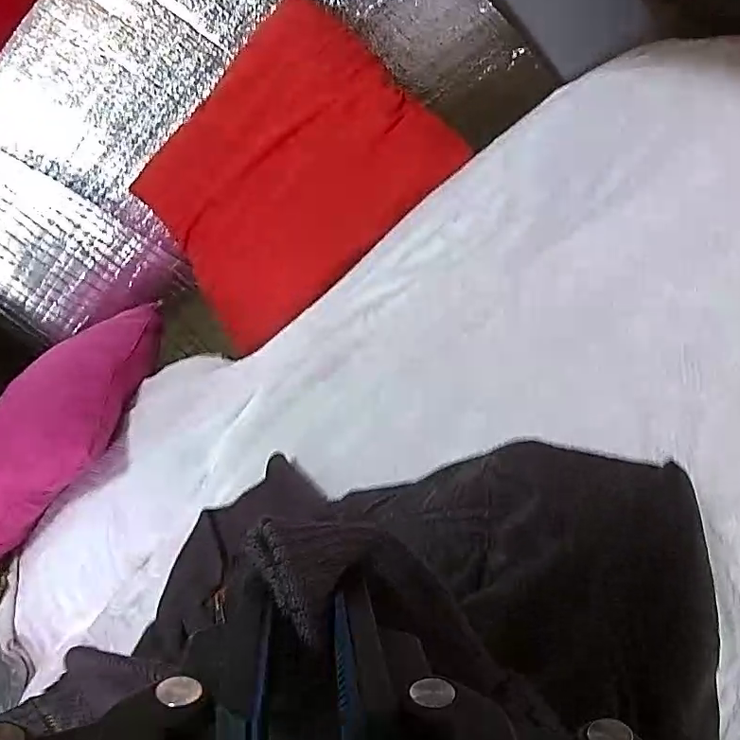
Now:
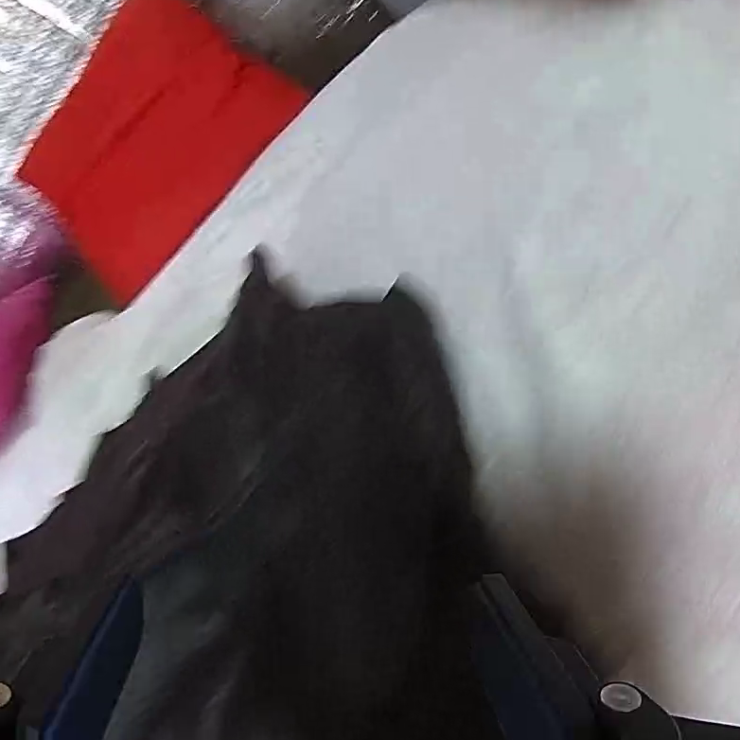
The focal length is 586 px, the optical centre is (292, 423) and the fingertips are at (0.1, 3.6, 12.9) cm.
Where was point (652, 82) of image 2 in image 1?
out of view
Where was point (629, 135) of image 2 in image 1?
out of view
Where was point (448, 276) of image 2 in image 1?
[698, 435]
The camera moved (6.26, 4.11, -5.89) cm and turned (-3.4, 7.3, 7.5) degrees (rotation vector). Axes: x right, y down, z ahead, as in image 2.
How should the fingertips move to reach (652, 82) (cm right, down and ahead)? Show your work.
In image 1: out of view, so can't triangulate
Estimated depth ≈ 19.7 cm
Right of the camera ≈ 16.6 cm
Down from the camera ≈ -15.7 cm
From the fingertips = (right, down, depth) - fingertips = (16.6, -15.7, 19.7) - (0.1, 3.6, 12.9) = (16.5, -19.3, 6.8) cm
Would the fingertips close on that exact spot? no
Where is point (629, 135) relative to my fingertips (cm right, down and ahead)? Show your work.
In image 1: out of view, so can't triangulate
Estimated depth ≈ 19.9 cm
Right of the camera ≈ 14.6 cm
Down from the camera ≈ -12.4 cm
From the fingertips = (right, down, depth) - fingertips = (14.6, -12.4, 19.9) - (0.1, 3.6, 12.9) = (14.5, -16.0, 7.0) cm
Would the fingertips close on that exact spot? no
